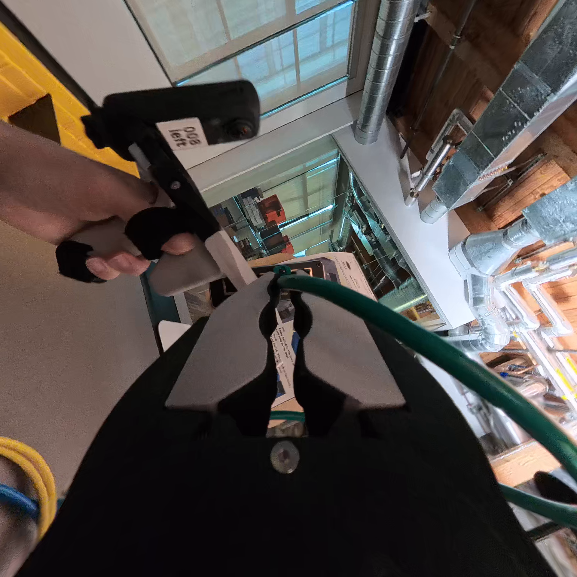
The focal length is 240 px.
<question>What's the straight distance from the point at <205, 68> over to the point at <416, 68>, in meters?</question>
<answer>2.417 meters</answer>
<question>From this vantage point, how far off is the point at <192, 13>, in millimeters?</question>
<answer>2064 millimeters</answer>
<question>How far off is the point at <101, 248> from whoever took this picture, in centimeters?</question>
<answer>17.6 centimeters</answer>
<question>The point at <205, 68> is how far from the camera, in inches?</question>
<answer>95.8 inches</answer>
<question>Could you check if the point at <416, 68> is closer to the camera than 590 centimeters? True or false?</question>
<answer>true</answer>
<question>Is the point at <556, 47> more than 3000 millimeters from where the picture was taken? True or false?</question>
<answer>false</answer>
